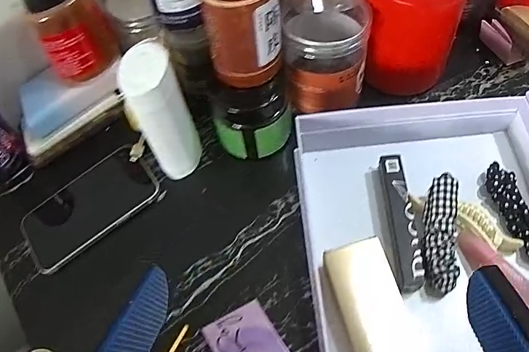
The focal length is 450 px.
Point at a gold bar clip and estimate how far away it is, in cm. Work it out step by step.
Location: (377, 313)
Edge pixels: (340, 317), (401, 296)
Size in the image = sqrt((401 - 340)^2 + (317 - 296)^2) = 65 px
Actual size: about 4.7 cm
Depth = focal length * actual size / size in the image = 450 * 4.7 / 65 = 32.5 cm
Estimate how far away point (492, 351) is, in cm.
9.3
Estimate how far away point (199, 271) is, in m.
0.36
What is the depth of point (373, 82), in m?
0.45
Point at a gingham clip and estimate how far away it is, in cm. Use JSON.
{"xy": [442, 236], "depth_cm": 33.7}
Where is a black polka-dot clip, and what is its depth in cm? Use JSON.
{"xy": [519, 211], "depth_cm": 36.2}
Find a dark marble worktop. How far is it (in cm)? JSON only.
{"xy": [242, 236], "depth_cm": 37.8}
